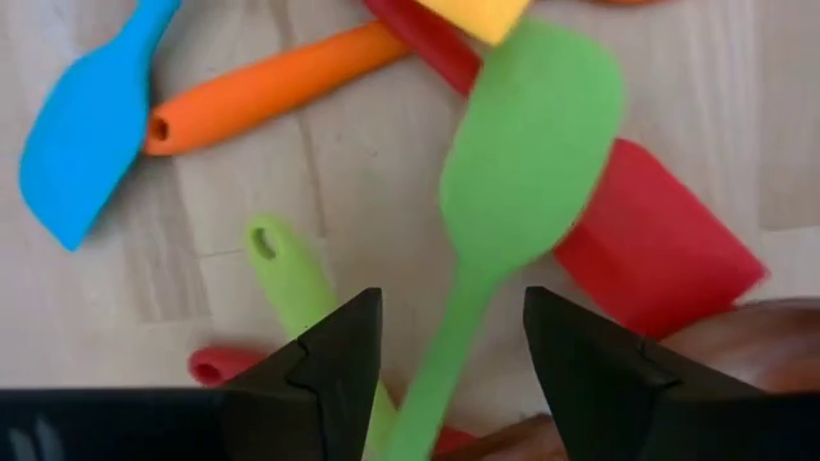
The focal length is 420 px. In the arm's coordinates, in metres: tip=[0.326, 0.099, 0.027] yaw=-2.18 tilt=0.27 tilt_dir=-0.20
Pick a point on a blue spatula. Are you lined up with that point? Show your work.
Blue spatula: at (86, 135)
Going straight down, the gripper lands at: (454, 292)
Gap right in the image ≈ -0.124 m
Gap up in the image ≈ 0.049 m
Image right, in the arm's axes = (cos(yaw), sin(yaw)) = (cos(-2.18), sin(-2.18)) = (-0.572, -0.820)
Image up, in the arm's axes = (-sin(yaw), cos(yaw)) = (0.820, -0.572)
Move = gap right × image right + gap up × image up = -0.124 × (-0.572, -0.820) + 0.049 × (0.820, -0.572) = (0.111, 0.074) m
Target = tip + move = (0.326, 0.099) + (0.111, 0.074) = (0.437, 0.173) m
Distance to move = √(0.111² + 0.074²) = 0.133 m
Lined up (within 0.02 m)? 0.133 ≥ 0.02, so no
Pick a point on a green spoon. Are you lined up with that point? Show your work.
Green spoon: at (542, 119)
Going straight down, the gripper lands at: (454, 292)
Gap right in the image ≈ 0.024 m
Gap up in the image ≈ 0.050 m
Image right, in the arm's axes = (cos(yaw), sin(yaw)) = (cos(-2.18), sin(-2.18)) = (-0.572, -0.820)
Image up, in the arm's axes = (-sin(yaw), cos(yaw)) = (0.820, -0.572)
Move = gap right × image right + gap up × image up = 0.024 × (-0.572, -0.820) + 0.050 × (0.820, -0.572) = (0.027, -0.048) m
Target = tip + move = (0.326, 0.099) + (0.027, -0.048) = (0.353, 0.051) m
Distance to move = √(0.027² + (-0.048)²) = 0.055 m
Lined up (within 0.02 m)? 0.055 ≥ 0.02, so no
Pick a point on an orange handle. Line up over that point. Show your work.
Orange handle: at (254, 94)
Going straight down, the gripper lands at: (454, 292)
Gap right in the image ≈ -0.065 m
Gap up in the image ≈ 0.061 m
Image right, in the arm's axes = (cos(yaw), sin(yaw)) = (cos(-2.18), sin(-2.18)) = (-0.572, -0.820)
Image up, in the arm's axes = (-sin(yaw), cos(yaw)) = (0.820, -0.572)
Move = gap right × image right + gap up × image up = -0.065 × (-0.572, -0.820) + 0.061 × (0.820, -0.572) = (0.087, 0.018) m
Target = tip + move = (0.326, 0.099) + (0.087, 0.018) = (0.413, 0.117) m
Distance to move = √(0.087² + 0.018²) = 0.089 m
Lined up to begin with (within 0.02 m)? 0.089 ≥ 0.02, so no
